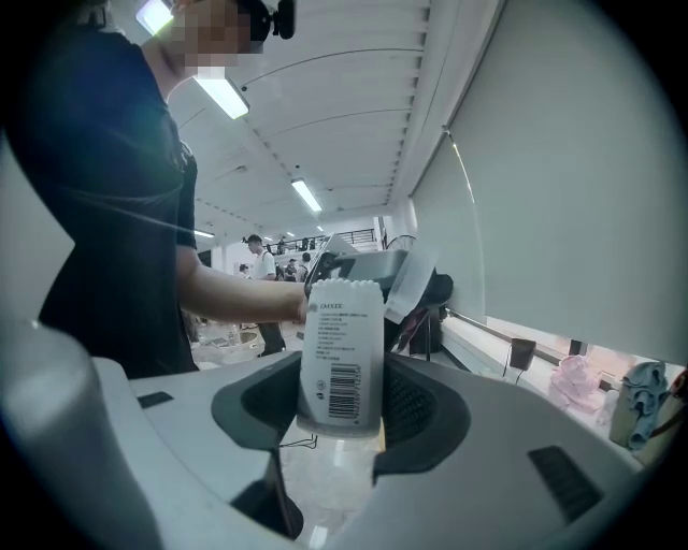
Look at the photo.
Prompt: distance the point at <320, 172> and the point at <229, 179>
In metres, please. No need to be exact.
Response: Approximately 1.55 m

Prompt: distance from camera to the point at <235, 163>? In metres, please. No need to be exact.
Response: Approximately 1.85 m

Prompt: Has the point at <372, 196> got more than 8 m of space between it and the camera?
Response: No

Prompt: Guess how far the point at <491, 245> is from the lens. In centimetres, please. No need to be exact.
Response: Approximately 108 cm

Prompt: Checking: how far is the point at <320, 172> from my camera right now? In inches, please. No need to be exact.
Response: Approximately 99 in

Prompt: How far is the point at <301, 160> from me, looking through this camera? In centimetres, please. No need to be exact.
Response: Approximately 213 cm

